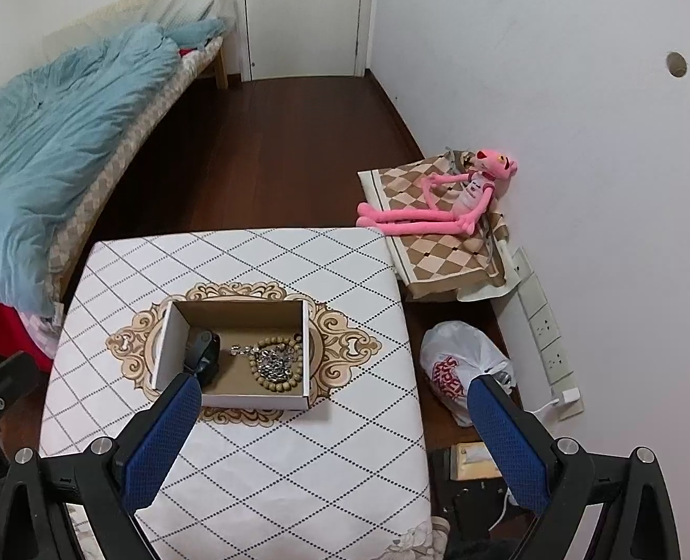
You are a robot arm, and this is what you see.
> Between pixel [451, 328] and pixel [310, 465], what's the distance?
Options: 113.9 centimetres | 61.8 centimetres | 387.1 centimetres | 209.9 centimetres
61.8 centimetres
> Between pixel [385, 53] and pixel [94, 436], what's the distance?
Options: 486.7 centimetres | 224.1 centimetres | 1057.1 centimetres
224.1 centimetres
> Between pixel [383, 141] and pixel [464, 463], what's the distance?
Options: 46.5 centimetres | 150.4 centimetres | 83.6 centimetres | 25.8 centimetres
150.4 centimetres
> I need to know which is nearer the camera, pixel [383, 141] or pixel [464, 463].
Options: pixel [464, 463] | pixel [383, 141]
pixel [464, 463]
> Order pixel [385, 53] and pixel [310, 465] by distance to the camera: which is closest?
Options: pixel [310, 465] | pixel [385, 53]
pixel [310, 465]
> How much farther from the camera is pixel [451, 328] than pixel [553, 62]?
Options: 62.9 centimetres | 36.2 centimetres | 109.3 centimetres
36.2 centimetres
